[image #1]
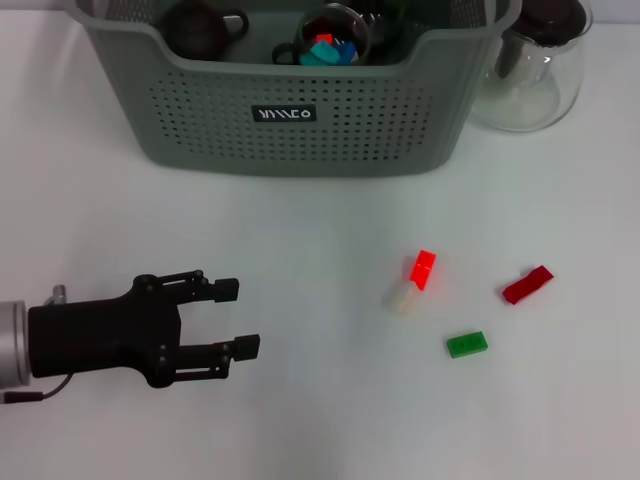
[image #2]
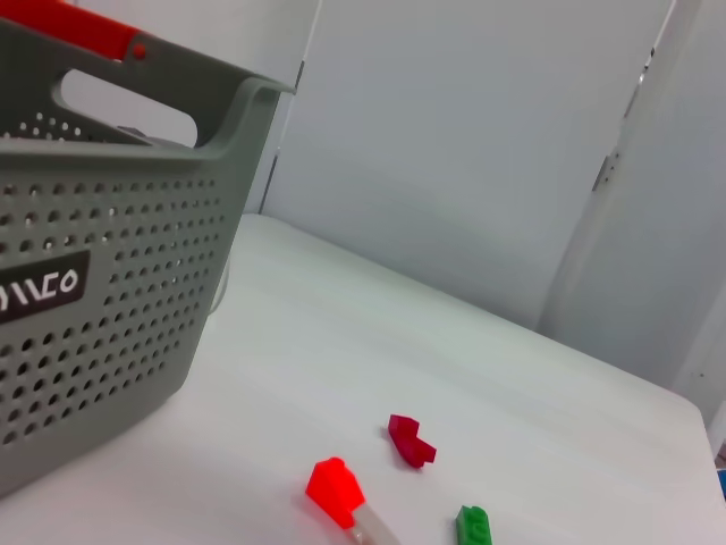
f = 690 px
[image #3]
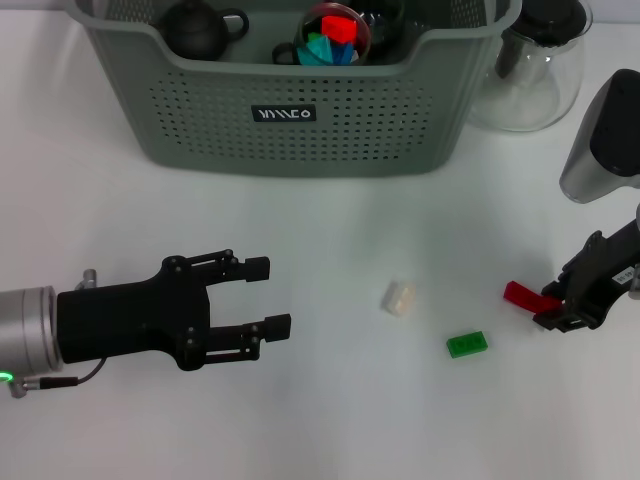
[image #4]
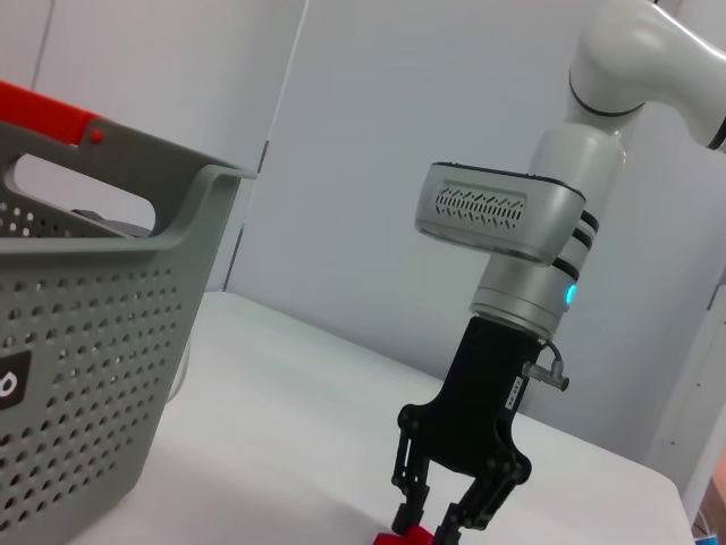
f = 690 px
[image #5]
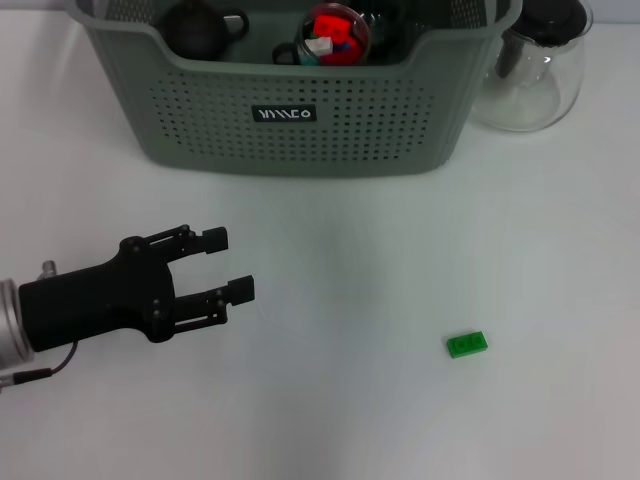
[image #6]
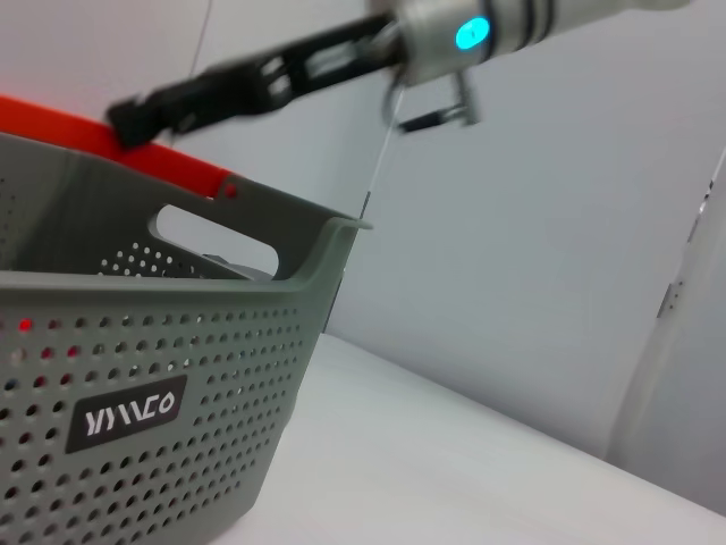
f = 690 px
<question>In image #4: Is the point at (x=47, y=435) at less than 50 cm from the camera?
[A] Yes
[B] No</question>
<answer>[A]</answer>
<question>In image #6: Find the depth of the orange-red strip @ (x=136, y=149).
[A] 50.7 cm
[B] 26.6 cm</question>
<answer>[A]</answer>
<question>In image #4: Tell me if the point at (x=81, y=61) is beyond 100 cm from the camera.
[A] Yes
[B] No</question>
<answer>[B]</answer>
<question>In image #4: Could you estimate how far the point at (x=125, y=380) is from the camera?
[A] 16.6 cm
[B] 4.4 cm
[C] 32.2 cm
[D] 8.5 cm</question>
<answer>[C]</answer>
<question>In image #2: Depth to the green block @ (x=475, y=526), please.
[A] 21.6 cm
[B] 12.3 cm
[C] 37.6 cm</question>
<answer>[C]</answer>
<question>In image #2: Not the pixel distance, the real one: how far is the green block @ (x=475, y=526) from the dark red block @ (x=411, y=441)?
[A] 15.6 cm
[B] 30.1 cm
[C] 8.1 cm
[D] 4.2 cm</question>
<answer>[C]</answer>
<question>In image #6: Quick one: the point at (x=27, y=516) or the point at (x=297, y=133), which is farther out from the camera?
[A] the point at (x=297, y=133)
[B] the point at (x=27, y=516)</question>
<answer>[A]</answer>
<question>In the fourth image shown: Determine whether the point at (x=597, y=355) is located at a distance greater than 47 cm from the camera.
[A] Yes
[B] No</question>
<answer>[A]</answer>
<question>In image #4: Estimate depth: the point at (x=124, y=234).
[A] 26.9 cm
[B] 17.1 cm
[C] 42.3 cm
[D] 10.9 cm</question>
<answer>[C]</answer>
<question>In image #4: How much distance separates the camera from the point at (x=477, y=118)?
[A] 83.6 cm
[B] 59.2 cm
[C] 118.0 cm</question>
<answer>[A]</answer>
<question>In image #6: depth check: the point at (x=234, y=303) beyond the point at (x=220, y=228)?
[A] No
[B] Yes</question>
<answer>[A]</answer>
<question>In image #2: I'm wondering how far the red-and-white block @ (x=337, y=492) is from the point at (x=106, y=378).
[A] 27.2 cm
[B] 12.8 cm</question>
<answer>[B]</answer>
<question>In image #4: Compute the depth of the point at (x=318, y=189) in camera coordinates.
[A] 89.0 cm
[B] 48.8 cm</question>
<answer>[A]</answer>
